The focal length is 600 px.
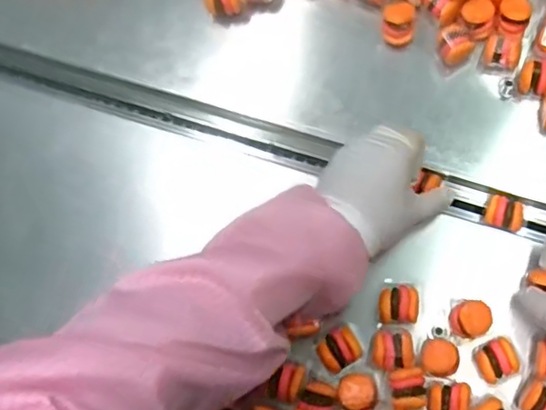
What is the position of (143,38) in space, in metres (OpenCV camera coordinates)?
(-0.115, -0.154, 0.588)

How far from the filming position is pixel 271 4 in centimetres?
57.6

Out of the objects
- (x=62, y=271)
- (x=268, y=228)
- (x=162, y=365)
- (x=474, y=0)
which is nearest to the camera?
(x=162, y=365)

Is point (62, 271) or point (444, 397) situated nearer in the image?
point (444, 397)

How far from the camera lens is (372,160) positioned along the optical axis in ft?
1.492

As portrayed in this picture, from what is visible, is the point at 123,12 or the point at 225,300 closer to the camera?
the point at 225,300

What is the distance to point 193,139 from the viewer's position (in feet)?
1.928

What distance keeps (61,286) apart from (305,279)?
276 millimetres

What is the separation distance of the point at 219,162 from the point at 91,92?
0.137m

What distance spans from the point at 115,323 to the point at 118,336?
0.041ft

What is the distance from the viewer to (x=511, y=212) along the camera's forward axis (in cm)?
48.3

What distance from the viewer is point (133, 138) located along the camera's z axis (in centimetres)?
57.1

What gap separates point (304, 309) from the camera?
1.438 feet

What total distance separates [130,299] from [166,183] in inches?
8.30

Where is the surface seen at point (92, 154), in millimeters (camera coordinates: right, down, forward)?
(-153, -45, 565)

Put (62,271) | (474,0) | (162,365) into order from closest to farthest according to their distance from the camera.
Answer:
(162,365), (474,0), (62,271)

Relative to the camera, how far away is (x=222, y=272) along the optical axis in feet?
1.281

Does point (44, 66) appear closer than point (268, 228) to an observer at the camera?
No

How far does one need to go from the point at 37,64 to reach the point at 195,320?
374 mm

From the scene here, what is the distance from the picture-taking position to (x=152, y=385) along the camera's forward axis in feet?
1.133

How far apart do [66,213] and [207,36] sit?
20.3 centimetres

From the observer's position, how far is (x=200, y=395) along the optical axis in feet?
1.221

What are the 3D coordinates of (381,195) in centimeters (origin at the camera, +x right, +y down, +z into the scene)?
(8.3, -0.7, 44.0)
